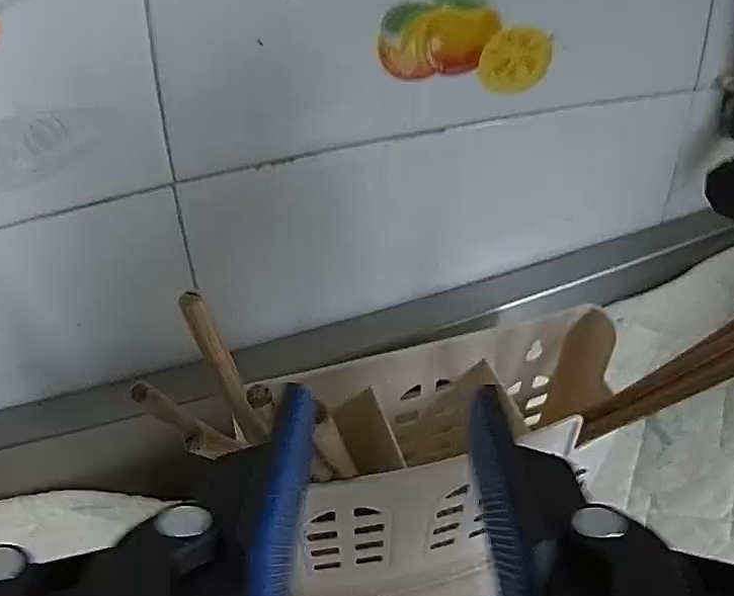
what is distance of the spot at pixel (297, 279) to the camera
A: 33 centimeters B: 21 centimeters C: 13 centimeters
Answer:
A
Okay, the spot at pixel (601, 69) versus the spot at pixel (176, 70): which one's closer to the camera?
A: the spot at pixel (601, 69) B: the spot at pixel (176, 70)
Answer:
B
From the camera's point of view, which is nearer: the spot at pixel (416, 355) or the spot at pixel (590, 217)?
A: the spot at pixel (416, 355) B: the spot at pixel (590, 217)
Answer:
A
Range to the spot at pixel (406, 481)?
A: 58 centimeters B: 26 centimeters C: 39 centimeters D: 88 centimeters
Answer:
B
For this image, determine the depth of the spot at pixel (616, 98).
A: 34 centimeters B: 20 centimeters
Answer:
A
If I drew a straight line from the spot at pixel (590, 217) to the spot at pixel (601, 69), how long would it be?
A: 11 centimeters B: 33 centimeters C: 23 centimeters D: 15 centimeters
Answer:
A
